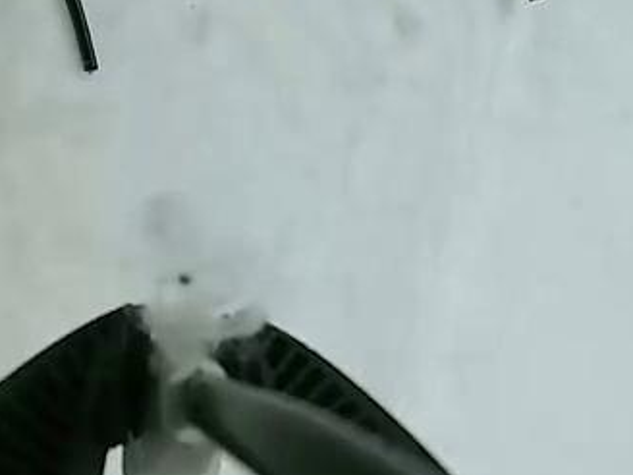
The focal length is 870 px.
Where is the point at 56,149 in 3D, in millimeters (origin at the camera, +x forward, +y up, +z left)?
(236, 24, 72)

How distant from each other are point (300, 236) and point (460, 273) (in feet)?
0.161

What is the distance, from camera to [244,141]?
0.819 ft

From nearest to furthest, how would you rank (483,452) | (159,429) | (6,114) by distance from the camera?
(159,429) < (6,114) < (483,452)

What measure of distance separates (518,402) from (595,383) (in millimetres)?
25

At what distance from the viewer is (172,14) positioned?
0.244 meters

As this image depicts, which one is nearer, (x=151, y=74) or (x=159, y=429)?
(x=159, y=429)

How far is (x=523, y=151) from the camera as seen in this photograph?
270mm

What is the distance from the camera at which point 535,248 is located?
0.271m

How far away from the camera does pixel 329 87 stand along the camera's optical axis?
0.256m

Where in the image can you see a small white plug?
(176, 447)

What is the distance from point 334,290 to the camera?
256 mm

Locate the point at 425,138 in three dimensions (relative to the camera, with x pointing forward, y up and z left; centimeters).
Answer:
(26.3, 2.9, -3.2)

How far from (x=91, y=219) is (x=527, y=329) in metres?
0.132

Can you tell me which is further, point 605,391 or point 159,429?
point 605,391

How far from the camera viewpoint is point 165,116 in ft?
0.800

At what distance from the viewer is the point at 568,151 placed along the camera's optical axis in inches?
10.76

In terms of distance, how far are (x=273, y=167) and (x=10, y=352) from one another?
0.090 meters
